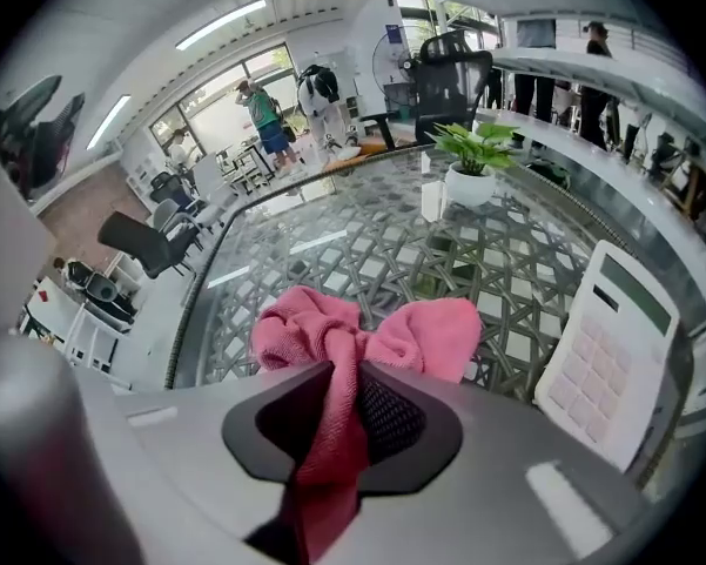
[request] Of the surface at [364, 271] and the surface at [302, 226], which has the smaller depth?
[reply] That's the surface at [364, 271].
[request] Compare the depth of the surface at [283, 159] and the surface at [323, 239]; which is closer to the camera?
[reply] It's the surface at [323, 239].
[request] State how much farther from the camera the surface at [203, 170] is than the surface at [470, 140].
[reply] It's 111.2 centimeters farther away.
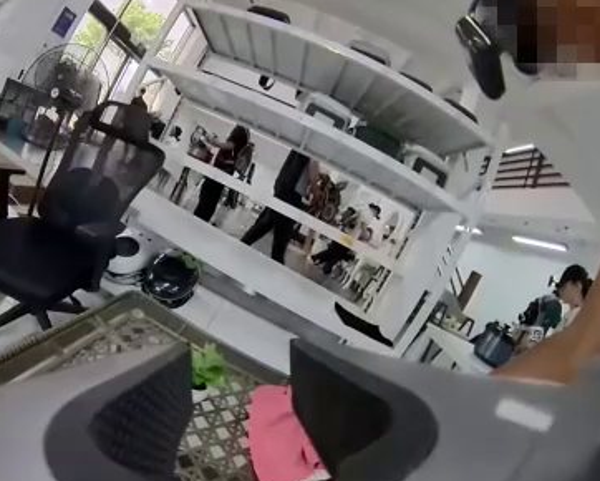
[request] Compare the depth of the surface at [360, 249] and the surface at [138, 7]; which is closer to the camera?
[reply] It's the surface at [360, 249].
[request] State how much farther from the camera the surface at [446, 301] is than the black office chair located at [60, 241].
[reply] It's 190.6 centimeters farther away.
